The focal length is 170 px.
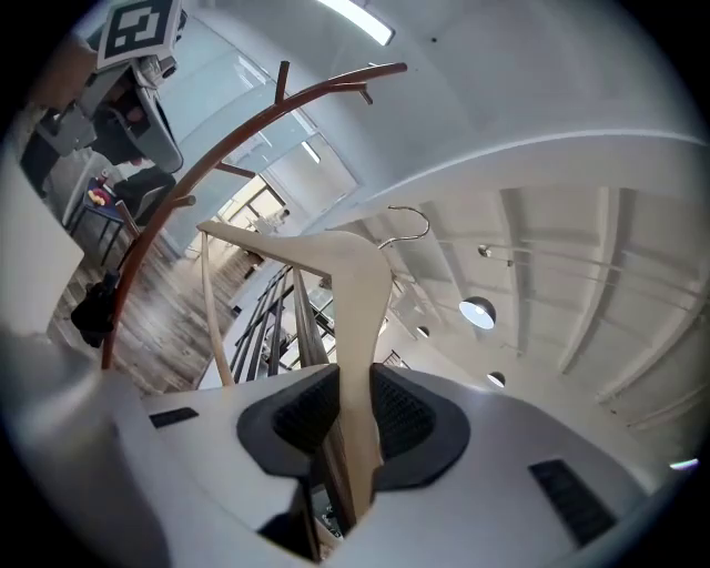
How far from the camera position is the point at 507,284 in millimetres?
2728

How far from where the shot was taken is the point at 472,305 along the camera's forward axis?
1844 millimetres

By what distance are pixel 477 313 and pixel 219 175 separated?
143.01 inches

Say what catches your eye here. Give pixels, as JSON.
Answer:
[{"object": "hanger", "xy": [356, 277]}]

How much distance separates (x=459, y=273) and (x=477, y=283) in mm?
486

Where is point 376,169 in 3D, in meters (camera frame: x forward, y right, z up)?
(2.140, 0.266, 1.608)

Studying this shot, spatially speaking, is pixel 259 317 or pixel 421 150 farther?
pixel 421 150

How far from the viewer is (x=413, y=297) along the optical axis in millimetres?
5391

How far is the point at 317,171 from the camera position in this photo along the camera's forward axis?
4.02m

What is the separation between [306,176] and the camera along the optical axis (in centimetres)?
398.7

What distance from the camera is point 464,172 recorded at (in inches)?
32.10

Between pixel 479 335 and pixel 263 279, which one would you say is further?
pixel 479 335

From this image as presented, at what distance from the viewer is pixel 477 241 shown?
2.68 meters

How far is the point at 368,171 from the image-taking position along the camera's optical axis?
6.932 ft

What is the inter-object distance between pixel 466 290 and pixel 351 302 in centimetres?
480.4

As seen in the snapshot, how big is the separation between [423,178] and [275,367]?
1.47 metres

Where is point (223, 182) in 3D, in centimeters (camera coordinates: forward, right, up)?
(153.5, -163.2, 119.9)

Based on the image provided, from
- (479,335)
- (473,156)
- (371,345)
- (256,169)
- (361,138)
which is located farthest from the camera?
(479,335)
